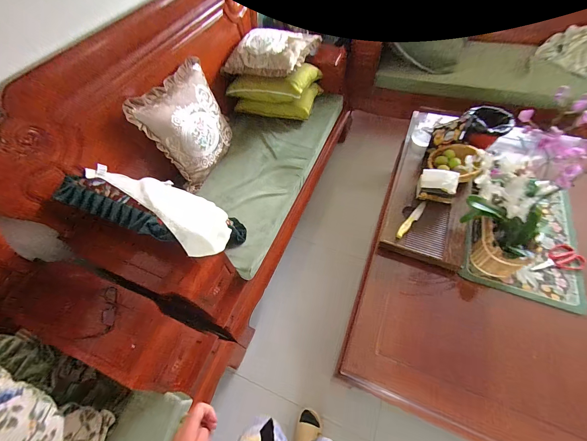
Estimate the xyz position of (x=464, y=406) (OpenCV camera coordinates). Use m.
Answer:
(0.742, 0.810, 1.155)

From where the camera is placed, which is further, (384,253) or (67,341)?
(384,253)

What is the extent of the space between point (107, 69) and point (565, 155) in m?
1.57

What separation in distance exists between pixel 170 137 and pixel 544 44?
2343mm

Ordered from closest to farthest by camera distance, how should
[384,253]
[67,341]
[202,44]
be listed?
[67,341] < [384,253] < [202,44]

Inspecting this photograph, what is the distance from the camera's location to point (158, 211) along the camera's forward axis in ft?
2.52

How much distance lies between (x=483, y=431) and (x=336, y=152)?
1.76m

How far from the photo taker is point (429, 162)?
1136 mm

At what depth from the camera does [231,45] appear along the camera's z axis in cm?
146.2

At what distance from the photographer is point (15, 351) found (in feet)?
2.35

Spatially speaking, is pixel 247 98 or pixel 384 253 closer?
pixel 384 253

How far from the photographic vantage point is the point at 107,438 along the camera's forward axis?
2.550ft

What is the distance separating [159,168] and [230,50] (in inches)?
29.80

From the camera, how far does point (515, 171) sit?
71.9cm

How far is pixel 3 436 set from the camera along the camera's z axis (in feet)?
2.00

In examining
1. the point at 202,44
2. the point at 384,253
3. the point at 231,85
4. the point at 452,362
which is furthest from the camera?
the point at 231,85

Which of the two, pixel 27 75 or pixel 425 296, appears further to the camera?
pixel 425 296

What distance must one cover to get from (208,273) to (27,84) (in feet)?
2.68

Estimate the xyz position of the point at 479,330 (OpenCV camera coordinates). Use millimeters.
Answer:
(790, 468, 1126)

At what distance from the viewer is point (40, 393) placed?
2.300ft

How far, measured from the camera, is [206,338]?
0.95 meters

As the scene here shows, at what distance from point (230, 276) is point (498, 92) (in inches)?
71.37

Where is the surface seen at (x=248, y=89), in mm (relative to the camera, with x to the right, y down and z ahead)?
(-248, -717, 1456)
